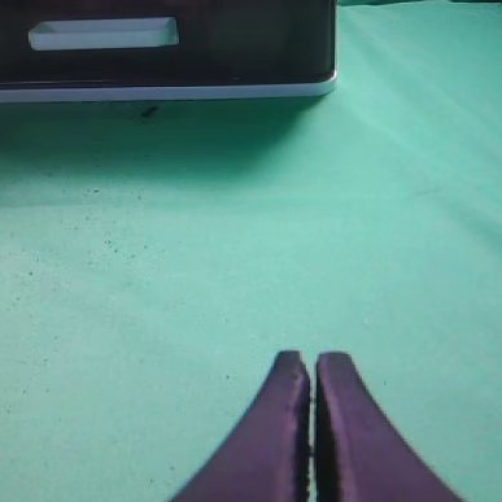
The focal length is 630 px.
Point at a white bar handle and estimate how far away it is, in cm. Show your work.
Position in the image: (138, 31)
Opposite edges: (29, 36), (176, 32)
Size in the image = √((176 − 29)² + (36 − 32)²) = 147 px
Real size ≈ 9.5 cm
Distance = focal length × real size / size in the image = 630 × 9.5 / 147 = 40.7 cm
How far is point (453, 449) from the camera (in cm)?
24.1
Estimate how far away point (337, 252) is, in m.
0.328
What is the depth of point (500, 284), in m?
0.309
